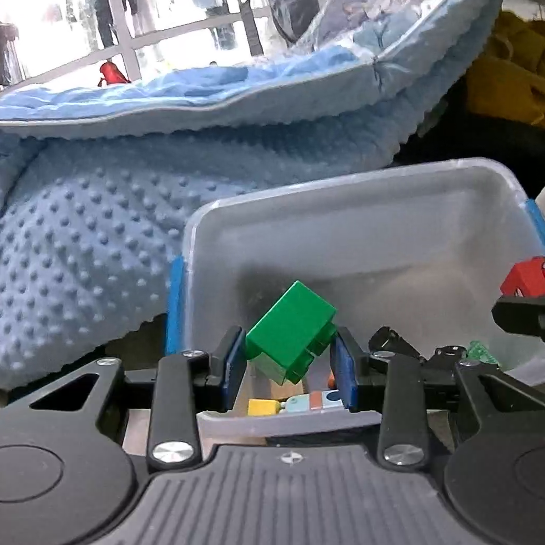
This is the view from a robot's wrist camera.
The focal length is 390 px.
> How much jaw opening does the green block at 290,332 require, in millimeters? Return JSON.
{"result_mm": 34}
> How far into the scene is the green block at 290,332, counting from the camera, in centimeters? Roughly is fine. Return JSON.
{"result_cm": 13}
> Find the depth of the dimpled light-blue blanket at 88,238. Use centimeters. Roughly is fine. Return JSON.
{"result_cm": 32}
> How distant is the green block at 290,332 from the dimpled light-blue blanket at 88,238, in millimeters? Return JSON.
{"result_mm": 262}
